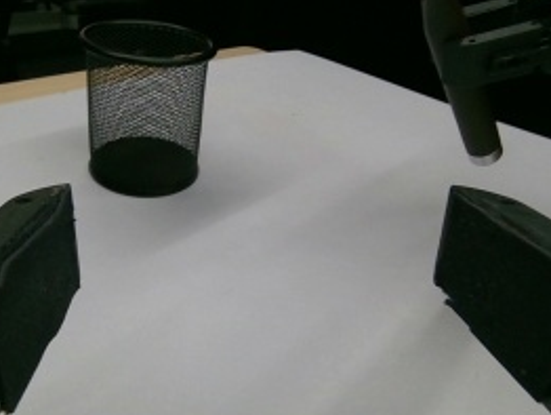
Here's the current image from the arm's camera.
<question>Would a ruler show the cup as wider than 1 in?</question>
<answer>yes</answer>
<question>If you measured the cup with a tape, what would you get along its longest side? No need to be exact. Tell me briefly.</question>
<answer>5 in.</answer>
